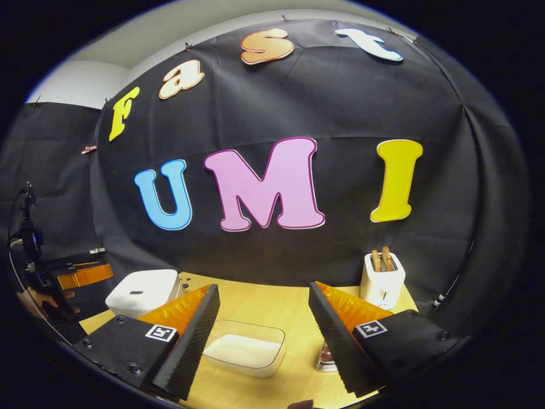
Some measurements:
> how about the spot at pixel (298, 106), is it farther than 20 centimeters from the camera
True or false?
true
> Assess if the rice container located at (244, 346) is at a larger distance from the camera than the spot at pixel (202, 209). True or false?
false
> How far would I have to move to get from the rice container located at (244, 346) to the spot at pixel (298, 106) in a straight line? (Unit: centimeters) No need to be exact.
82
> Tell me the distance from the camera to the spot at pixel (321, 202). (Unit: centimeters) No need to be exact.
53
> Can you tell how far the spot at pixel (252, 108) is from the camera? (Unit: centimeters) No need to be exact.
49
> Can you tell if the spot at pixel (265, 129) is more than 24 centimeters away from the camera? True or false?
true
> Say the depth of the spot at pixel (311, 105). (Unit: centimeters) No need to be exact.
45
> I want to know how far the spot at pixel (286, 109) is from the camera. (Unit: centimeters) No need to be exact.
47
